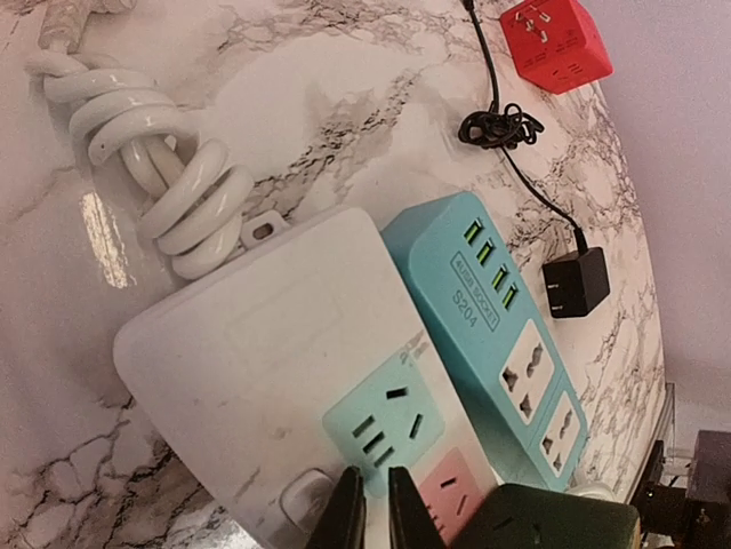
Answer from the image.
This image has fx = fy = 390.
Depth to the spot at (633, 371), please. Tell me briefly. It's roughly 331 mm from the lens.
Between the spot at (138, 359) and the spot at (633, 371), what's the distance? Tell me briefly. Estimated: 419 mm.
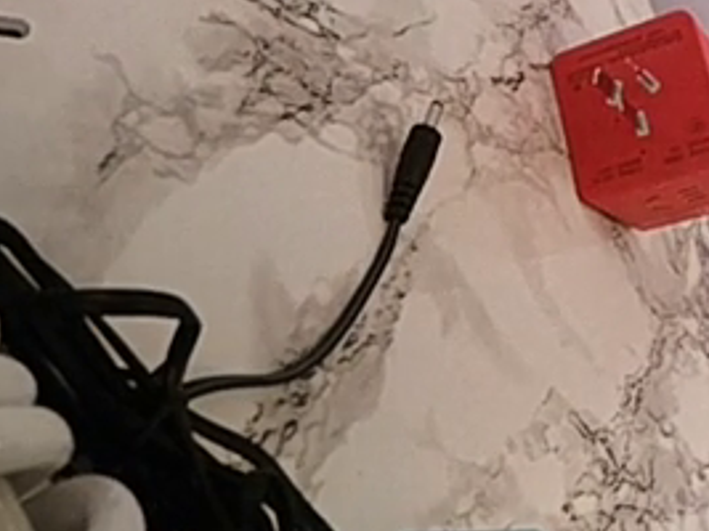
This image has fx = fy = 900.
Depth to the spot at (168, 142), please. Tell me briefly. It's roughly 161 mm from the lens.
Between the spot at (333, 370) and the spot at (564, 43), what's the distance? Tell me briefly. Estimated: 233 mm.
